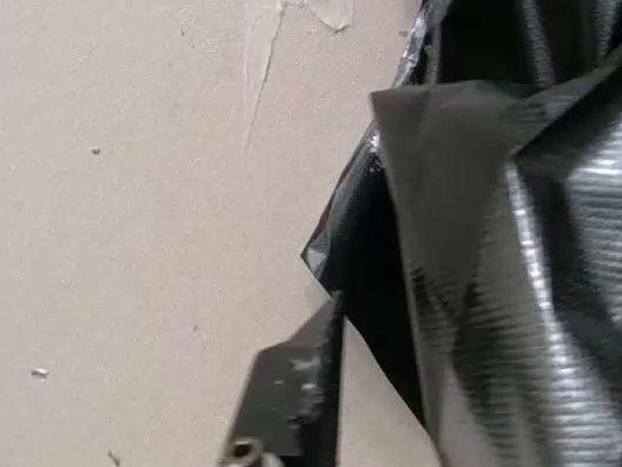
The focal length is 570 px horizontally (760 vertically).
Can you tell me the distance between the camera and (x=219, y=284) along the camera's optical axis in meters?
0.261

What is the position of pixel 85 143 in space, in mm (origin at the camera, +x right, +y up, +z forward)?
(-96, 28, 263)

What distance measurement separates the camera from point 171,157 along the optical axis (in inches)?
10.37

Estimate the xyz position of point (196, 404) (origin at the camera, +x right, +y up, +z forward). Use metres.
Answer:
(-0.050, -0.057, 0.256)

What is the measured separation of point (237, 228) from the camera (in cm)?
26.2

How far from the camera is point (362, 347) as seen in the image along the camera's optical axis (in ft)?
0.821

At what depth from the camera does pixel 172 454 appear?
25.6cm

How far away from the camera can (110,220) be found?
0.262 meters

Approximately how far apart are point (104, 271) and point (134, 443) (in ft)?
0.190

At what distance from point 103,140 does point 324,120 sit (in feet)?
0.315

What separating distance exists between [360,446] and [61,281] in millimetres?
141

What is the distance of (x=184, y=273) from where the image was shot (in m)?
0.262

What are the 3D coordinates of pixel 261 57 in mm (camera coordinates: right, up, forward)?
(-21, 58, 261)

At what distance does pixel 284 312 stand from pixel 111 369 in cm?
7.8

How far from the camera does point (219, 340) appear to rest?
10.16 inches

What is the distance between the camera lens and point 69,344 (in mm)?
258

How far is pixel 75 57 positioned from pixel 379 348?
16.1 cm

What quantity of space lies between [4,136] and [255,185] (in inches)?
4.21
